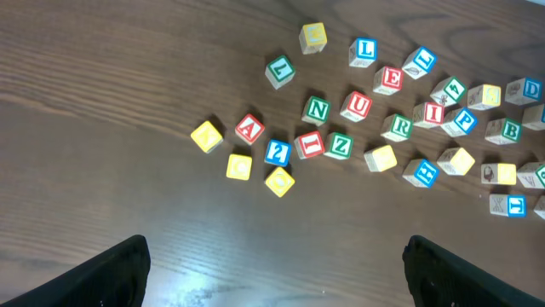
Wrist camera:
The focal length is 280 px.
**Question:** I need the distance between the fingertips and the wooden cube located at (x=456, y=161). Tell me briefly.
**Answer:** 15.9 in away.

**Question:** What's the remaining forward stroke to the wooden block located at (x=207, y=136)? Tell me briefly.
**Answer:** About 10.3 in, forward only.

**Question:** Where is the wooden block located at (x=207, y=136) left-right relative to the gripper fingers, and how far? Reply in plain English.
**Answer:** For the wooden block located at (x=207, y=136): 3.4 in to the left.

